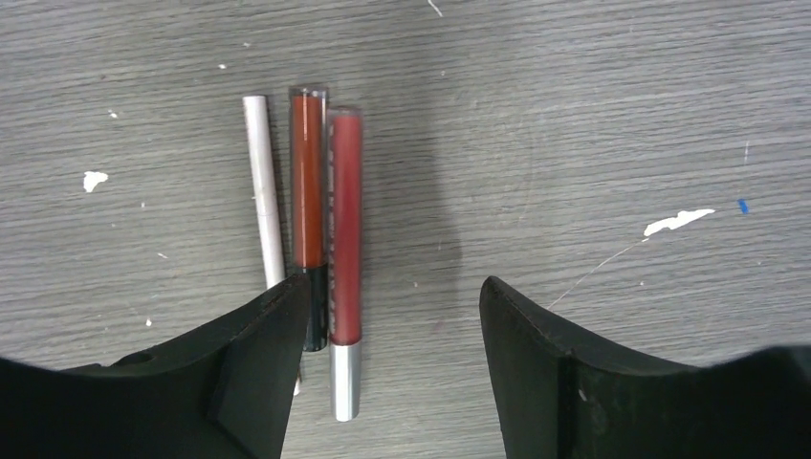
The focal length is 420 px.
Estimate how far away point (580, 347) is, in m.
0.08
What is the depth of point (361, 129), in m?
0.15
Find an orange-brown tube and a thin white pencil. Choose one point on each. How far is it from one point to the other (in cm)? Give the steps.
Orange-brown tube: at (308, 95), depth ≈ 14.1 cm
Thin white pencil: at (254, 102), depth ≈ 14.6 cm
Gap in the image plane ≈ 2.0 cm
Depth gap = 14.6 − 14.1 = 0.5 cm
Total distance = √(gap in the image plane² + depth gap²) = √(2.0² + 0.5²) = 2.1 cm
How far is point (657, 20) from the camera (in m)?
0.14
